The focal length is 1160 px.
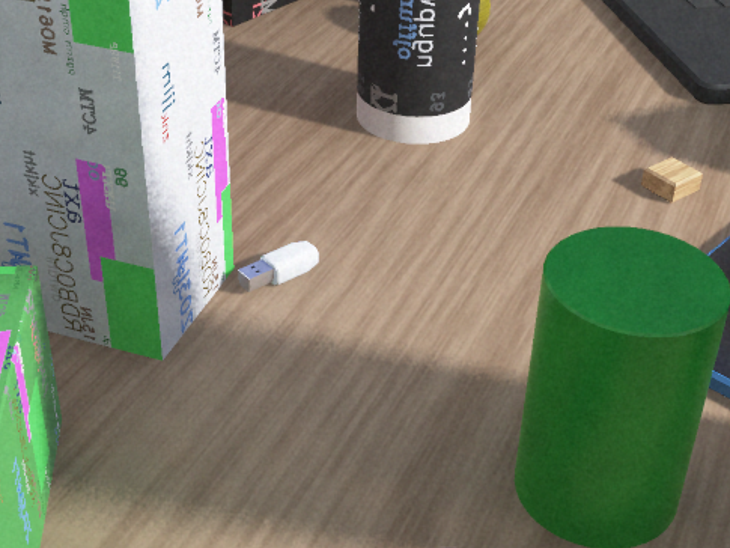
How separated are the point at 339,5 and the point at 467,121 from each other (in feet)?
0.539

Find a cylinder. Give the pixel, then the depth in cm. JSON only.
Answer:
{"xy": [617, 383], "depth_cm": 32.4}

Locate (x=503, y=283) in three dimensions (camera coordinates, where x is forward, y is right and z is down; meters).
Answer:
(0.476, 0.057, 0.004)

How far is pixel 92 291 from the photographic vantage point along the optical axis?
423 millimetres

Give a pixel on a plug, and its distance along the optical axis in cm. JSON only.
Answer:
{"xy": [279, 265], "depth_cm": 46.5}

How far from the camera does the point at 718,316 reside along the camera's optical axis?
321mm

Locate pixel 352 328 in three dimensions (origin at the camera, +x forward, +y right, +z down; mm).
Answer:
(450, -5, 21)

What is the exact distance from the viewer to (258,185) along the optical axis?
1.747 feet

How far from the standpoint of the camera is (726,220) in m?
0.520

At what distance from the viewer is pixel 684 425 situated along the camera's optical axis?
339mm

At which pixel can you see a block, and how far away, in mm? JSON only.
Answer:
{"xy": [672, 179], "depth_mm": 526}

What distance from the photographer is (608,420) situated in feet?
1.092

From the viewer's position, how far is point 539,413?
352 mm

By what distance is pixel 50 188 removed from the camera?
1.317 ft
